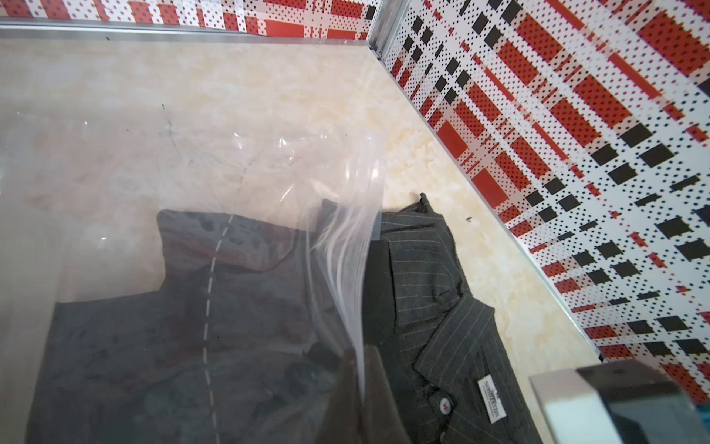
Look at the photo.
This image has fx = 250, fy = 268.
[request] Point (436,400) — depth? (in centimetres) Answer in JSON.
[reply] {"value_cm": 22.6}
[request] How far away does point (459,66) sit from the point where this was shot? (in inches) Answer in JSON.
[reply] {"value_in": 17.4}
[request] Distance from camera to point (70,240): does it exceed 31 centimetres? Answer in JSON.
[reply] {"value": false}
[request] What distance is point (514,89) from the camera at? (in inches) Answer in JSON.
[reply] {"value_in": 15.3}
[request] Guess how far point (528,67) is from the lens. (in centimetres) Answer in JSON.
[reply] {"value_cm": 36.8}
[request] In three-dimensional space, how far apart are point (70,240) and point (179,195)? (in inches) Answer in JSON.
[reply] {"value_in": 3.0}
